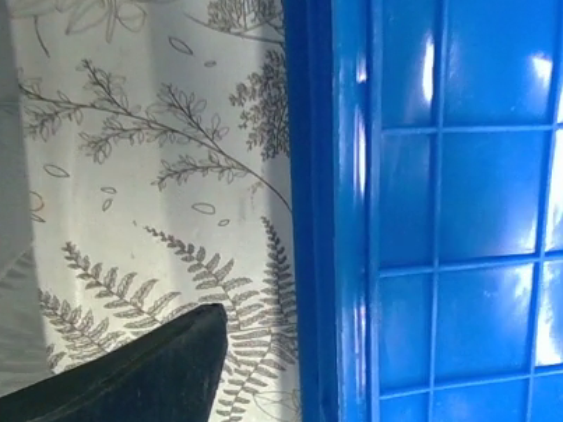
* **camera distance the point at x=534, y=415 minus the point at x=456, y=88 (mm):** 31
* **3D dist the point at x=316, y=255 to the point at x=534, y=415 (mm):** 94
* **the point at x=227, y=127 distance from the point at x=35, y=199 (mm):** 71
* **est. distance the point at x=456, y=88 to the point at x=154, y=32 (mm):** 116
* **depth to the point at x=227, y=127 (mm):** 233
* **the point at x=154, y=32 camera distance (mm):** 223
